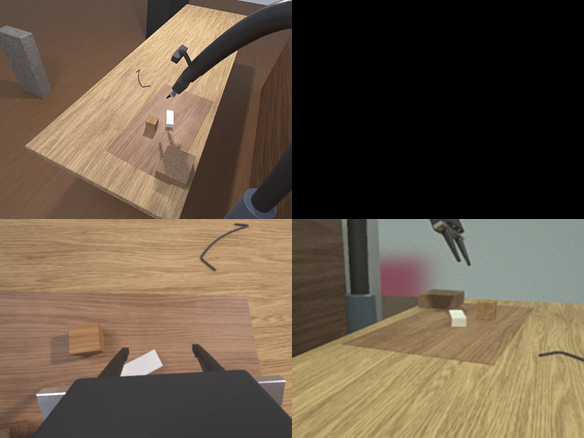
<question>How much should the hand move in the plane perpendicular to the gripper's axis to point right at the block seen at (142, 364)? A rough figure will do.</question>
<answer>left 2 cm; down 6 cm</answer>
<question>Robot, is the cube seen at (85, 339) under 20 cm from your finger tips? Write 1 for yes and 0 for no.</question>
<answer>1</answer>
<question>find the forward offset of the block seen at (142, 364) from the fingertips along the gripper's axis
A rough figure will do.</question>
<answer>approximately 8 cm</answer>
